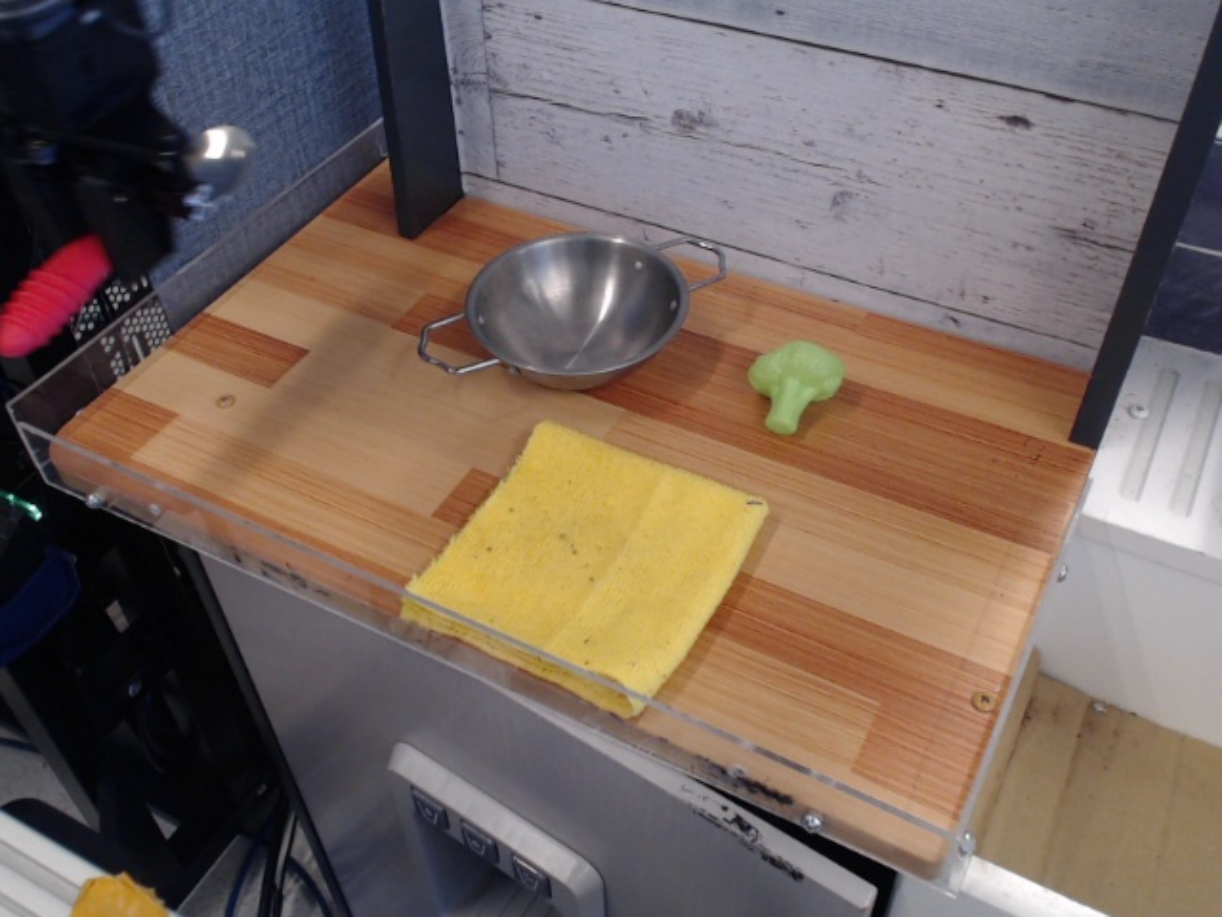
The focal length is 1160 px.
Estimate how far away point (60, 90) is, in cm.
36.7
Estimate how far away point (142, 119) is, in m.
0.381
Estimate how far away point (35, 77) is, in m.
0.363
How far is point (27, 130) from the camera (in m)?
0.381
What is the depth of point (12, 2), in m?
0.340
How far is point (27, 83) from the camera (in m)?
0.366
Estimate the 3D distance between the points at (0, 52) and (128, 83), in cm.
4.1
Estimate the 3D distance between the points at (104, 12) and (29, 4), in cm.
3.3
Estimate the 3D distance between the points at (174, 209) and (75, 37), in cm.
5.9
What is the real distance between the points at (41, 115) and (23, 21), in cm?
3.6
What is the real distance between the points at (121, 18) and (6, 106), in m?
0.047
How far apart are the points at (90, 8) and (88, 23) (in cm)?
0.5
